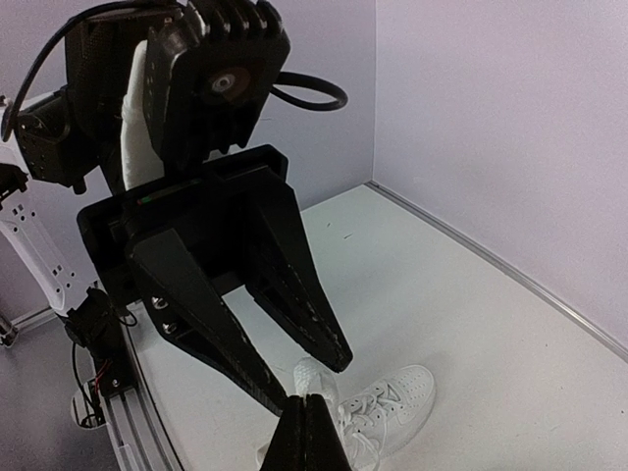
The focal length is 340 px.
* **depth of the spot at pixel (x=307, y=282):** 0.129 m
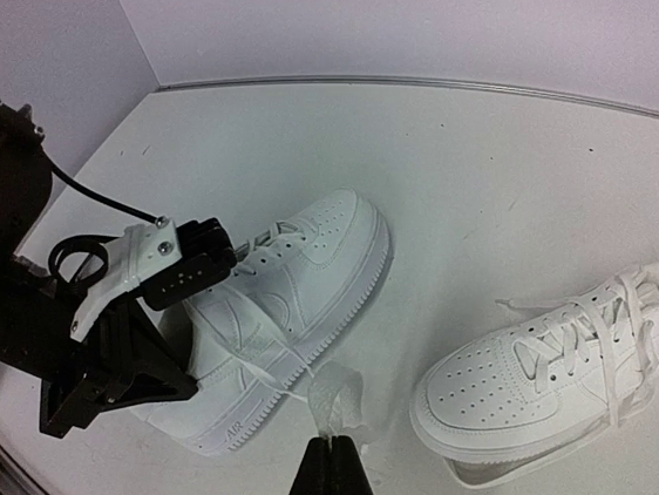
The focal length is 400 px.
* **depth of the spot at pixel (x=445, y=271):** 0.387 m
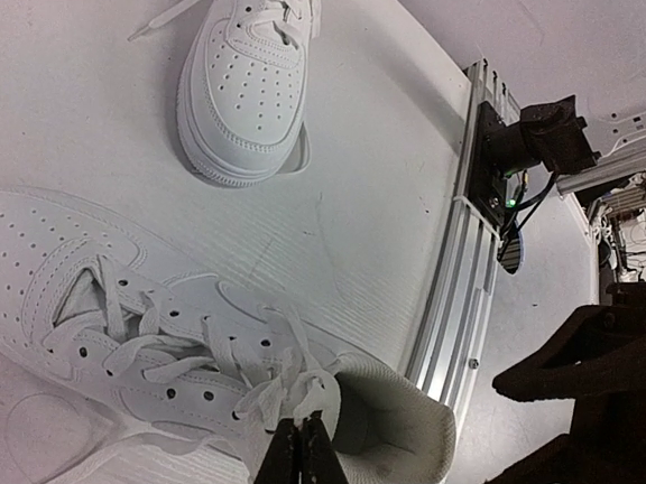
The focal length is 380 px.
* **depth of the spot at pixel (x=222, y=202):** 0.254 m
